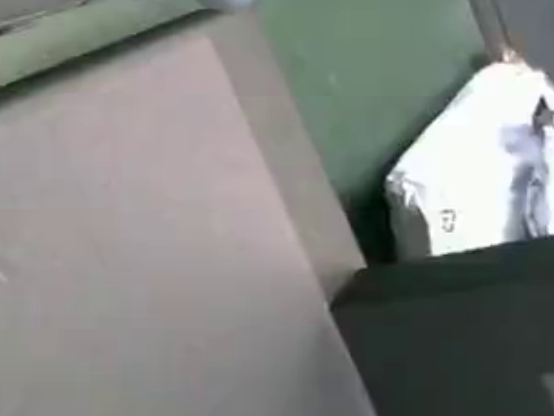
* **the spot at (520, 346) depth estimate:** 28.1 cm
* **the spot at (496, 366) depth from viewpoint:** 29.0 cm
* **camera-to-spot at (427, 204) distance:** 38.5 cm
